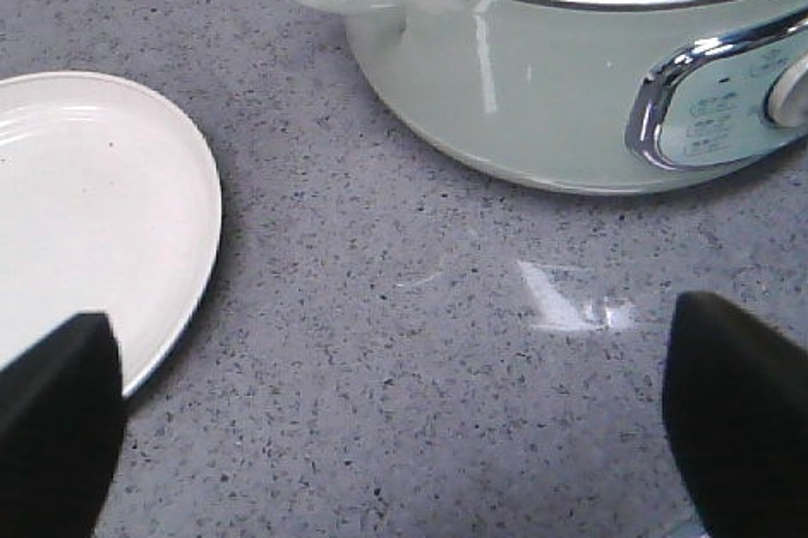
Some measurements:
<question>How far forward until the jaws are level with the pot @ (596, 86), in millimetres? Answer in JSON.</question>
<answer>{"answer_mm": 185}</answer>
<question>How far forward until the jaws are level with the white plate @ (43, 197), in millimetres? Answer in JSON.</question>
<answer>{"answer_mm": 276}</answer>
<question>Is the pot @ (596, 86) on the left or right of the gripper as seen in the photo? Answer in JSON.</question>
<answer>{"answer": "right"}</answer>
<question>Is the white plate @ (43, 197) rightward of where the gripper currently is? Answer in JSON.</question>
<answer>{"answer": false}</answer>
